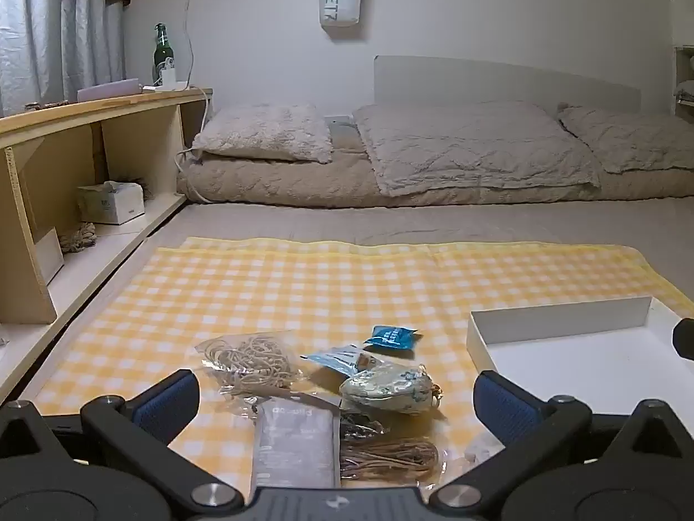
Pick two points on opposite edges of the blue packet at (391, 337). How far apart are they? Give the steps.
True size ≈ 5.4 cm
Opposite edges: (372, 334), (414, 341)
Size in pixels = sqrt((414 - 372)^2 + (341 - 334)^2) = 43 px
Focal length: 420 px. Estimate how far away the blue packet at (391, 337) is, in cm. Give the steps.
Depth = focal length * true size / size in pixels = 420 * 5.4 / 43 = 52.7 cm
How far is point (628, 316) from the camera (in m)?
0.501
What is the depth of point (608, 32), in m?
1.194
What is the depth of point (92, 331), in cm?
49.9
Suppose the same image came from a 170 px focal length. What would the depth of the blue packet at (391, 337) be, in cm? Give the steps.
Depth = focal length * true size / size in pixels = 170 * 5.4 / 43 = 21.3 cm
